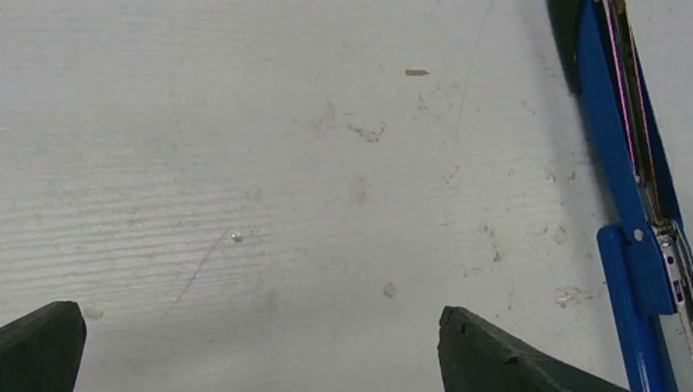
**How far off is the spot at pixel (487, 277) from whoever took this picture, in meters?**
approx. 0.311m

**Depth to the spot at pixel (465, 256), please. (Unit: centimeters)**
approx. 30.9cm

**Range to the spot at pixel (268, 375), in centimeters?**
approx. 26.7cm

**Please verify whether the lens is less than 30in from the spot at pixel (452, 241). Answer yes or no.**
yes

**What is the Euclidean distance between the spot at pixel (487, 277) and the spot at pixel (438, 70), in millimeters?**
approx. 108mm

